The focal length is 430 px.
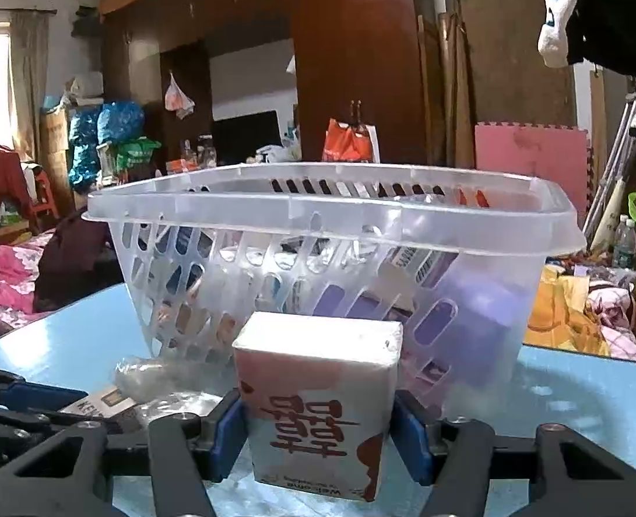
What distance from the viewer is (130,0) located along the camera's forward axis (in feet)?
9.67

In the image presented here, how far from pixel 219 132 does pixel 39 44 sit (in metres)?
2.03

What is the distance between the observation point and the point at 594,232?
5.077 ft

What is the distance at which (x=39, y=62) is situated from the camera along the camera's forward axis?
3.03m

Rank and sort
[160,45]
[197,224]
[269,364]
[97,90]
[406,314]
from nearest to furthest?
[269,364]
[406,314]
[197,224]
[160,45]
[97,90]

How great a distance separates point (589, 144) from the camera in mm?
2308

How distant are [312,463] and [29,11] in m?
4.43

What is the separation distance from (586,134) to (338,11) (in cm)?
168.4

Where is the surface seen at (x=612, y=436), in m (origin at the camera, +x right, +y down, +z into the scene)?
(0.175, 0.101, 0.197)

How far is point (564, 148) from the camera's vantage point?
7.642ft

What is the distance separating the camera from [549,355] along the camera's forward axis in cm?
29.6

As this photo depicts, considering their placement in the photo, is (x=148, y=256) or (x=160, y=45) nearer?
(x=148, y=256)

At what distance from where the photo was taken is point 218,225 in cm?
19.7

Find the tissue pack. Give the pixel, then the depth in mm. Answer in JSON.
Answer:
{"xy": [318, 407], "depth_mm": 112}

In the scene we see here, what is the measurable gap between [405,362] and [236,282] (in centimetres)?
8.7

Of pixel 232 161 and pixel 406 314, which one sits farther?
pixel 232 161

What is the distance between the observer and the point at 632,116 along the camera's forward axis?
1.06 meters

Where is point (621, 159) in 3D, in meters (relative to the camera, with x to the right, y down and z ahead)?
(1.213, -0.425, 1.407)
